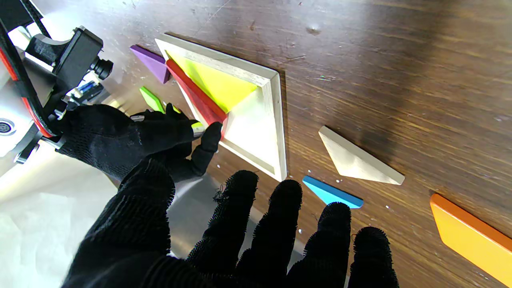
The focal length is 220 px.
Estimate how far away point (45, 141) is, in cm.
17.0
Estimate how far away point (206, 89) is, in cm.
25.5
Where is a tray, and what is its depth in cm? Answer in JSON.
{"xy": [275, 120], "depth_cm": 20.5}
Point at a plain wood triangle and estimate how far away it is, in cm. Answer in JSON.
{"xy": [355, 159], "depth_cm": 17.2}
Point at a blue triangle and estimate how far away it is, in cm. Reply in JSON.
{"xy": [331, 194], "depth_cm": 23.6}
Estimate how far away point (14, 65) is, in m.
0.129
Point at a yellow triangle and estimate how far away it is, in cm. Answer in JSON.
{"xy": [219, 84], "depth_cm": 22.6}
